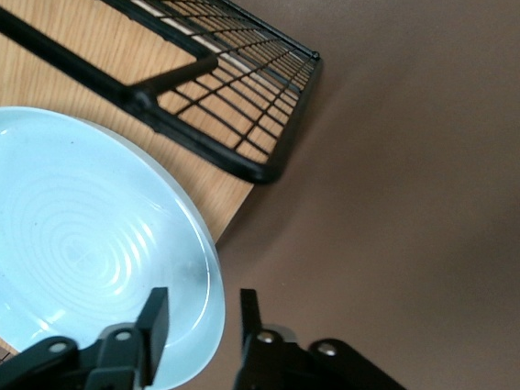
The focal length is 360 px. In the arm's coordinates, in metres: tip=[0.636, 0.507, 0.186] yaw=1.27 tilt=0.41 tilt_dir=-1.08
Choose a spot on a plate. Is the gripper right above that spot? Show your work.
Plate: at (60, 223)
Spot straight below the gripper: (213, 293)
Gap right in the picture: about -0.093 m
Gap up in the picture: about 0.020 m
Picture right, in the arm's axes = (cos(yaw), sin(yaw)) = (cos(1.27), sin(1.27)) = (0.296, 0.955)
Picture up, in the arm's axes = (-sin(yaw), cos(yaw)) = (-0.955, 0.296)
Move = gap right * picture right + gap up * picture up = -0.093 * (0.296, 0.955) + 0.020 * (-0.955, 0.296) = (-0.047, -0.083) m
New position = tip + move = (0.636, 0.507) + (-0.047, -0.083) = (0.589, 0.424) m
Distance to move = sqrt((-0.047)^2 + (-0.083)^2) = 0.095 m
Lined up (within 0.02 m)? 0.095 >= 0.02, so no
